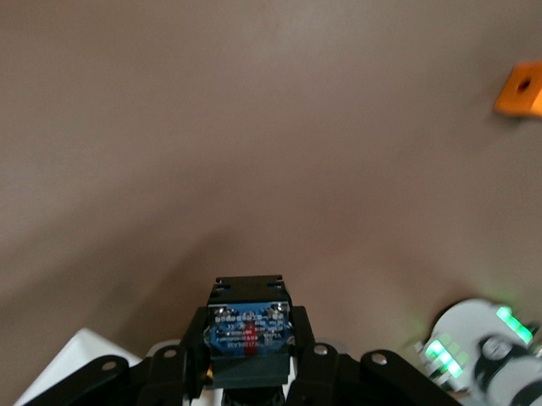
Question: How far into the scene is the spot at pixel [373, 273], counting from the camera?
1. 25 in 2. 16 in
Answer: 1

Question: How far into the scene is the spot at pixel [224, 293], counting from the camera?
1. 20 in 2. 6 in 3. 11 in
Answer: 2

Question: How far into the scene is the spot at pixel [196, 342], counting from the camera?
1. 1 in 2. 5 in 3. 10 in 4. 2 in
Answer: 2

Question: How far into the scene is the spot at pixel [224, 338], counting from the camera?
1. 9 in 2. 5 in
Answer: 2

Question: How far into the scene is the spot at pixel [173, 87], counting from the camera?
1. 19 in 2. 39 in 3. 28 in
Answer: 1

